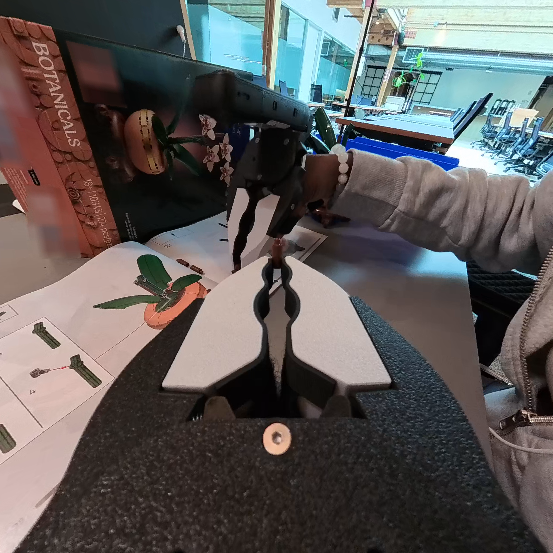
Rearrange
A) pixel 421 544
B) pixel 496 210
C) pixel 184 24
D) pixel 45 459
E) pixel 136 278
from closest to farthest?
pixel 421 544 → pixel 45 459 → pixel 136 278 → pixel 496 210 → pixel 184 24

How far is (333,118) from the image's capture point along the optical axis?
3.602m

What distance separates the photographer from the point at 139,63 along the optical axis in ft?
0.715

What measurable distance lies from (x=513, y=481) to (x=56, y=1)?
589 millimetres

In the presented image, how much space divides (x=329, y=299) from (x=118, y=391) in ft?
0.242

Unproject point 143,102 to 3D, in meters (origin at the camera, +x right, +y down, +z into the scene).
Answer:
(-0.132, -0.173, 0.234)

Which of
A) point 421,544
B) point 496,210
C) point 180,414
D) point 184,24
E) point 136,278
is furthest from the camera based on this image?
point 184,24

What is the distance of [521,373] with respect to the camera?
200 millimetres

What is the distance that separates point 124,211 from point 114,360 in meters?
0.170

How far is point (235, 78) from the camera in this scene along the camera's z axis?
0.167 meters

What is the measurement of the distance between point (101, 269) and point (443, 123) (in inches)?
126.93

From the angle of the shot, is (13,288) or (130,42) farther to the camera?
(130,42)

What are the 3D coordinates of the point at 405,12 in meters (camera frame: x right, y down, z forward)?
(2.617, -5.355, 4.745)

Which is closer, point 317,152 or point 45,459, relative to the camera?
point 45,459

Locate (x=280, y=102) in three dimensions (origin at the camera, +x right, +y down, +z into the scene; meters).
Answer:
(0.004, -0.152, 0.206)

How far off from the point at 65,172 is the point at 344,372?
0.916ft

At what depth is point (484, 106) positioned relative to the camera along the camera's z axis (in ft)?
4.917

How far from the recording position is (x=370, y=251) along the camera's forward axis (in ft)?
1.161

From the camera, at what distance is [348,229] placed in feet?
1.333

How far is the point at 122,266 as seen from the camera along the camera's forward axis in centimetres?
24.7

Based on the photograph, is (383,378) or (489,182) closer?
(383,378)

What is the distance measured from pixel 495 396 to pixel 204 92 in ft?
1.289

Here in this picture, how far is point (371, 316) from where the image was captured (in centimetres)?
8.6
